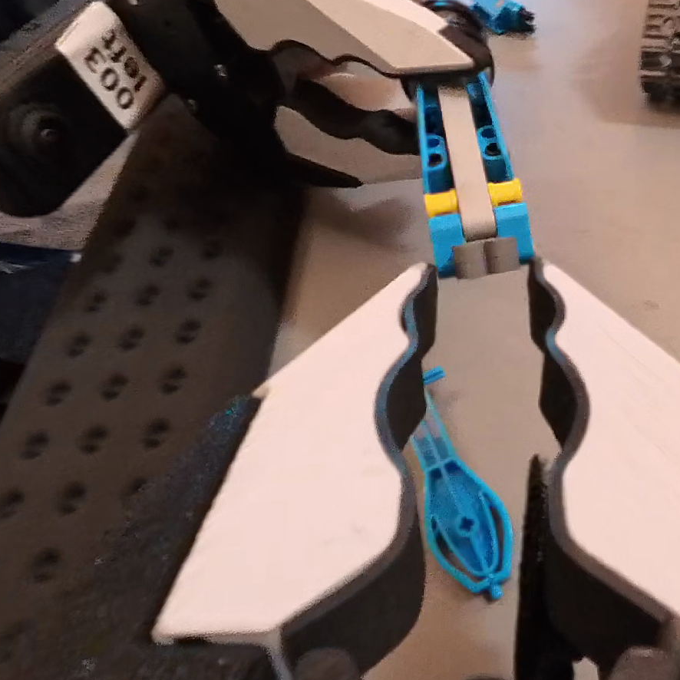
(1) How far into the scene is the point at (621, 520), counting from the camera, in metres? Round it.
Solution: About 0.07 metres.
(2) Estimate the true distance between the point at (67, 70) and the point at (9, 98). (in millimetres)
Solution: Looks like 24 millimetres.
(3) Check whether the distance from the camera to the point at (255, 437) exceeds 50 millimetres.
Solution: yes
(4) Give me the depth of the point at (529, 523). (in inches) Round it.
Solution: I'd say 7 inches.
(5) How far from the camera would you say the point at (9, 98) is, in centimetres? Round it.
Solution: Around 23 centimetres.
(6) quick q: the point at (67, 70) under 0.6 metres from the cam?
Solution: yes
